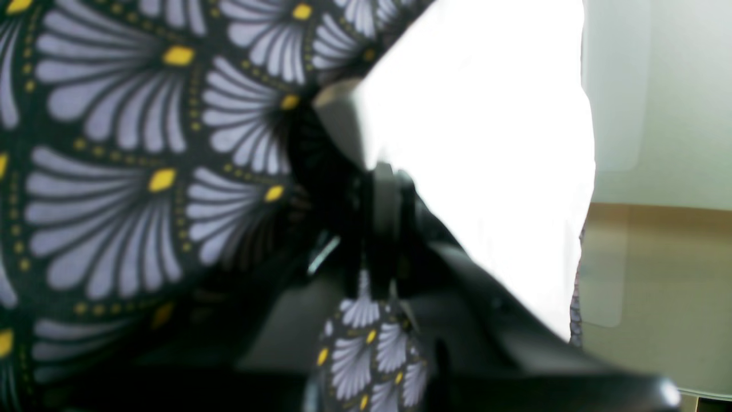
The spot at pixel (86, 47) sits 7 cm from the camera.
Between the spot at pixel (156, 226) and the spot at pixel (363, 137), the distance is 7 cm.
The z-distance from the camera to the spot at pixel (218, 55) is 9 cm.
Along the camera's viewing axis, the spot at pixel (156, 226) is 8 cm out.
The spot at pixel (363, 137) lies at roughly 11 cm from the camera.
The estimated depth of the spot at pixel (322, 146) from the camera is 11 cm.
